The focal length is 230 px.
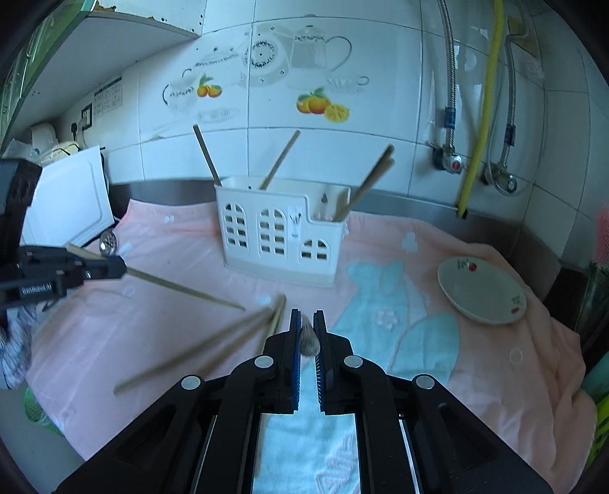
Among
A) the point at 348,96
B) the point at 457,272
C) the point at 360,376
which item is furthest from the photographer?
the point at 457,272

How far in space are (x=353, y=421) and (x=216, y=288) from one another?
26.5cm

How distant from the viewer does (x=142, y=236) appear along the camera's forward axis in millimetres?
459

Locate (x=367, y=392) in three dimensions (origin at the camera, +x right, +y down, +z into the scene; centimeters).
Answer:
(2.0, 4.2, 6.3)

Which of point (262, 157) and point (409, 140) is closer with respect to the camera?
point (409, 140)

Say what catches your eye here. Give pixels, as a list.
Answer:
- white cutting board (69, 205)

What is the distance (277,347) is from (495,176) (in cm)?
48.9

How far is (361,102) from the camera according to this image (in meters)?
0.349

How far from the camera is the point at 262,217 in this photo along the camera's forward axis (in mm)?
317

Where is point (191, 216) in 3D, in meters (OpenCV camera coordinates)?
(-0.258, -0.096, 0.486)

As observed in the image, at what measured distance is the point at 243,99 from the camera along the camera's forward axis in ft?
1.240

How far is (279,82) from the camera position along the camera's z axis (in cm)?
35.1

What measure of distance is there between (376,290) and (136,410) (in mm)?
369

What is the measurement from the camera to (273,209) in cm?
30.6

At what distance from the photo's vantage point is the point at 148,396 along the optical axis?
17.9cm

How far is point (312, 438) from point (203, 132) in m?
0.561

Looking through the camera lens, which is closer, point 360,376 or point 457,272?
point 360,376

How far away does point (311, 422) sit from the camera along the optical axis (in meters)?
0.183
